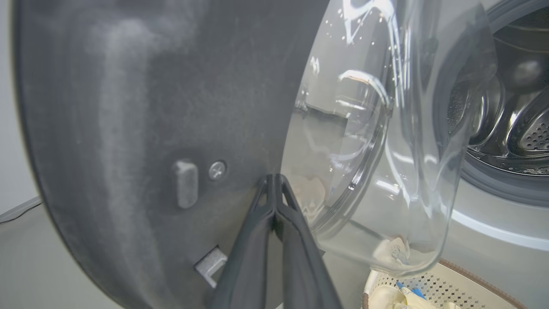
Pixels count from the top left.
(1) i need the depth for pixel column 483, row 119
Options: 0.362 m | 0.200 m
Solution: 0.362 m
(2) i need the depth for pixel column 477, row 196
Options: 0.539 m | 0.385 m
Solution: 0.385 m
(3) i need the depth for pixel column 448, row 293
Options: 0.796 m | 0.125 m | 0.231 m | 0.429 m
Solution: 0.429 m
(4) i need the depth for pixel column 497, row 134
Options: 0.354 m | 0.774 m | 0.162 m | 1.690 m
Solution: 0.354 m
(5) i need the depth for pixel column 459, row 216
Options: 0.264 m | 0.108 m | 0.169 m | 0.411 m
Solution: 0.411 m
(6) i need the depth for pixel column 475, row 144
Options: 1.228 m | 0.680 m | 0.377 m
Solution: 0.377 m
